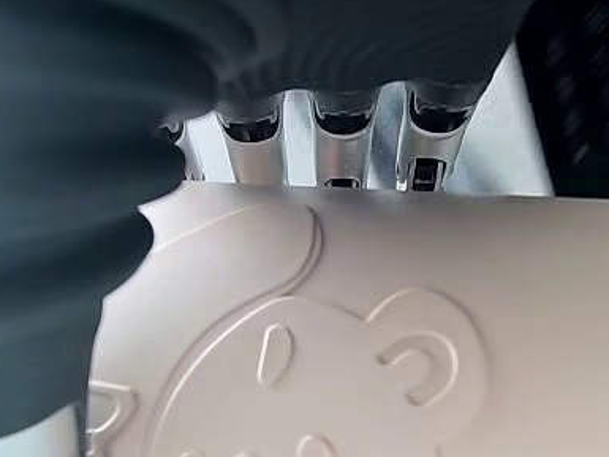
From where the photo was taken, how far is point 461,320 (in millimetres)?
81

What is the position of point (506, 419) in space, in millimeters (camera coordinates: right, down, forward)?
(31, 30, 74)

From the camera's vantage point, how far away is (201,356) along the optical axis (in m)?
0.088

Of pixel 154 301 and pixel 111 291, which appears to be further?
pixel 154 301

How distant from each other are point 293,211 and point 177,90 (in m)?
0.040

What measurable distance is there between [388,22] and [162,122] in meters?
0.037

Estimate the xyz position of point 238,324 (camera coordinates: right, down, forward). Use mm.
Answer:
(-12, 17, 89)

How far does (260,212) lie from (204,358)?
30 mm

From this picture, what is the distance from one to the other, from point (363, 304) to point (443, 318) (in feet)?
0.045

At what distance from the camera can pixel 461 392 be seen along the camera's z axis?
0.251 feet

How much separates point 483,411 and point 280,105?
8.8 centimetres

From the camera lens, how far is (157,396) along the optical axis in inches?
3.43

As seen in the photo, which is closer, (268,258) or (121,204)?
(121,204)

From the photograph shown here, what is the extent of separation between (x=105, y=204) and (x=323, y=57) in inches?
1.68

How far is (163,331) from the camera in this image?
91 millimetres

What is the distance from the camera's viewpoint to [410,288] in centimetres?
8.5

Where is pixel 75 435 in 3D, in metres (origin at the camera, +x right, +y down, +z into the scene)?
(-0.035, 0.032, 0.075)

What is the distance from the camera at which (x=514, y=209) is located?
96 millimetres

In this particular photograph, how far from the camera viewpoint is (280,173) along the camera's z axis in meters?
0.153

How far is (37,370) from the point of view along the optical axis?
2.59 inches
